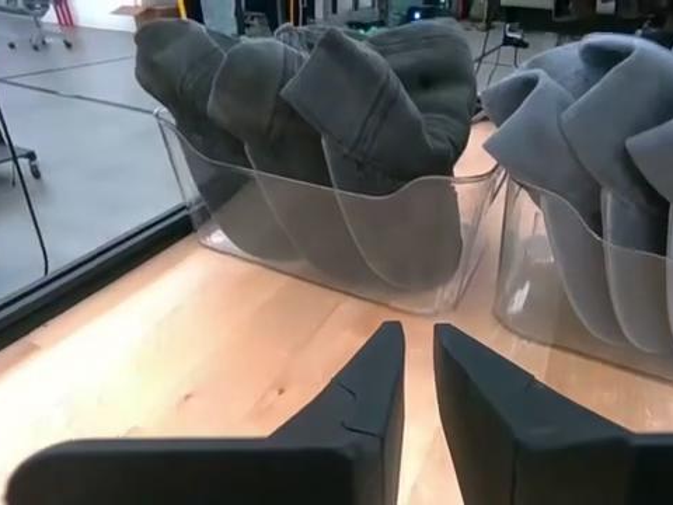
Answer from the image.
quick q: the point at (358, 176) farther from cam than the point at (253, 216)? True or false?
false

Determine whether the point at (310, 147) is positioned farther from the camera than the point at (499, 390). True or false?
true

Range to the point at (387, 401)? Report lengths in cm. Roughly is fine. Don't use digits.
seven centimetres

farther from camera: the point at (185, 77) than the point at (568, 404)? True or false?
true

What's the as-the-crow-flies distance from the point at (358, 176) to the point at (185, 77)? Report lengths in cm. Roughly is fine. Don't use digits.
fourteen centimetres

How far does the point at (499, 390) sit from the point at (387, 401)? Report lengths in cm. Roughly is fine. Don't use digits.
two centimetres

